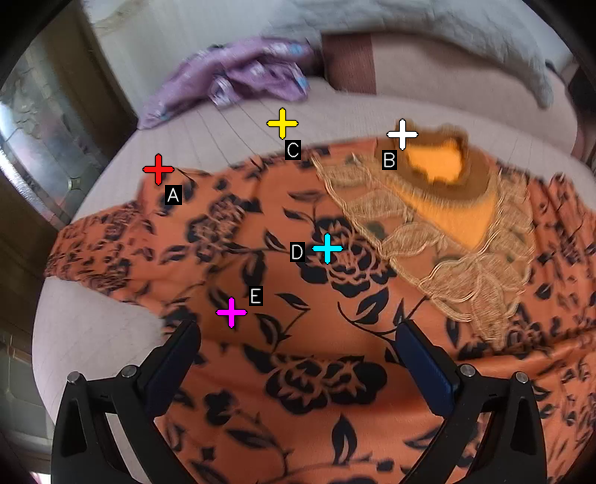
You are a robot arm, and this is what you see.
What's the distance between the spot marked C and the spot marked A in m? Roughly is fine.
0.19

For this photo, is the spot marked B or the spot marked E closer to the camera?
spot marked E

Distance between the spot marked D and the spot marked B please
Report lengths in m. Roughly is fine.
0.17

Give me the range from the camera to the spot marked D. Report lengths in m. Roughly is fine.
0.17

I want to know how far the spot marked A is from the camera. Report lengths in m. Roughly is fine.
0.21

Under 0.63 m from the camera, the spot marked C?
Yes.

